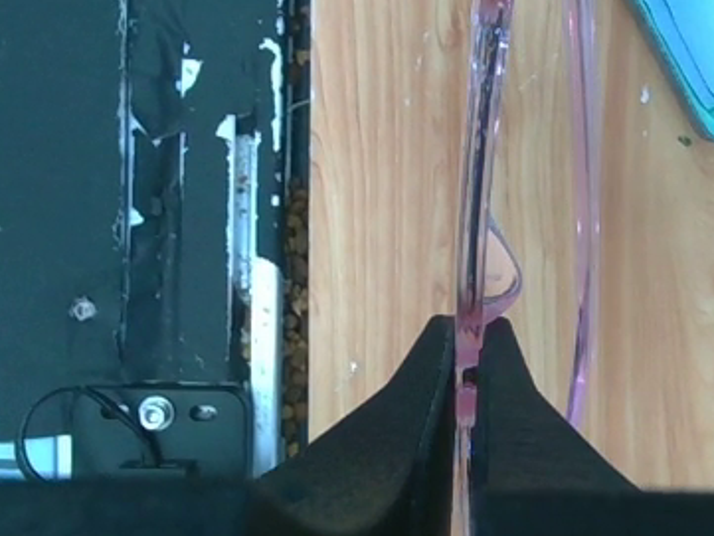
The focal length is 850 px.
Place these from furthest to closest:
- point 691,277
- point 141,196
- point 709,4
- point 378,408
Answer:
point 141,196
point 691,277
point 709,4
point 378,408

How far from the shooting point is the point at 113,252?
365 mm

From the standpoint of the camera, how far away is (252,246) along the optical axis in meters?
0.362

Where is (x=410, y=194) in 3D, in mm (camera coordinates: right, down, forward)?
(23, -30, 351)

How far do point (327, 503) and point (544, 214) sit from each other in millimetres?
285

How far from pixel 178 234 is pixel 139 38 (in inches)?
3.16

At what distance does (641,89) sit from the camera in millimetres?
335

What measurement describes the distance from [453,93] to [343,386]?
12.9cm

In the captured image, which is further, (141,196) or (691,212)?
(141,196)

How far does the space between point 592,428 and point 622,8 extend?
175 mm

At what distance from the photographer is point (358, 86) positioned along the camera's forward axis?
1.145ft

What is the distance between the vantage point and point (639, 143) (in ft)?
1.106

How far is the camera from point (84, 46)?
14.14 inches

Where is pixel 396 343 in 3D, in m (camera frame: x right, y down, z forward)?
(0.018, 0.031, 0.357)

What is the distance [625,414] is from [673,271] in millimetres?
63

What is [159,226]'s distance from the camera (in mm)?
364

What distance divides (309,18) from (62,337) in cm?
16.3

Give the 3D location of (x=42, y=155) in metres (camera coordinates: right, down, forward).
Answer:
(-0.123, -0.046, 0.365)

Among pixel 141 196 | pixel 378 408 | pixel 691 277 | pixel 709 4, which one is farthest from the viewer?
pixel 141 196

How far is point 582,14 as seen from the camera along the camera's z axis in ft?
1.097

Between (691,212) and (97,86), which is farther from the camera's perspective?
(97,86)

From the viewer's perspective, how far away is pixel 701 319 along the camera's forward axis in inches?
13.40

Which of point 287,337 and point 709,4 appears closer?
point 709,4
